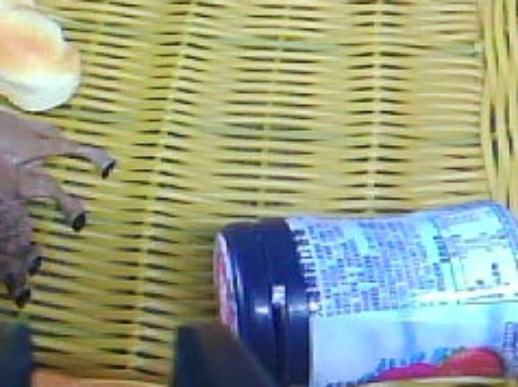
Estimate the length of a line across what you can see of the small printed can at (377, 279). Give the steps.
True span ~ 4.2 cm
Edge pixels: (371, 219), (387, 379)
Span in the image = sqrt((387 - 371)**2 + (379 - 219)**2) = 161 px
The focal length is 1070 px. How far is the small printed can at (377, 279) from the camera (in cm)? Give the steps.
Distance from the camera = focal length * true span / span in the image = 1070 * 4.2 / 161 = 27.9 cm
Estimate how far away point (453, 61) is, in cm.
38.3
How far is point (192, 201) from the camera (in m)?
0.348
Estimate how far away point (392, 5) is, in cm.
40.1
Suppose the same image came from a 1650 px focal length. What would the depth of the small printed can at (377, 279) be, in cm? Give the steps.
Distance from the camera = focal length * true span / span in the image = 1650 * 4.2 / 161 = 43.0 cm
